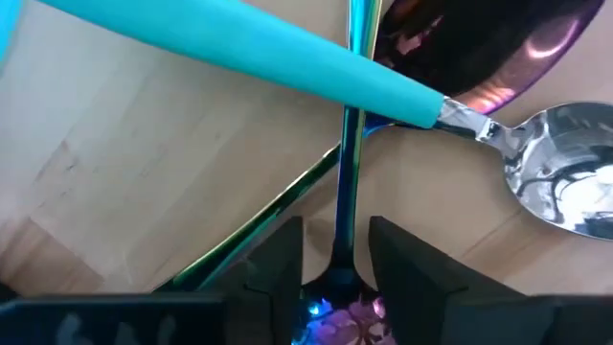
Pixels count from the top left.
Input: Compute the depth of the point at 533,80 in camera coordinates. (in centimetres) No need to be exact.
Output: About 9 centimetres.
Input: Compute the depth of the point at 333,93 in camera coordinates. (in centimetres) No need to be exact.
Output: About 8 centimetres.
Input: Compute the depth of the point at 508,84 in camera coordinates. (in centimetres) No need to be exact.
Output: About 9 centimetres.
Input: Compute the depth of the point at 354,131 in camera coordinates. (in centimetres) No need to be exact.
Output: About 9 centimetres.
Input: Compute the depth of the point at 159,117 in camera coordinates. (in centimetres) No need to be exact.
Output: About 11 centimetres.
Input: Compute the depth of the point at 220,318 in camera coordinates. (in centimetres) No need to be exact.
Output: About 4 centimetres.
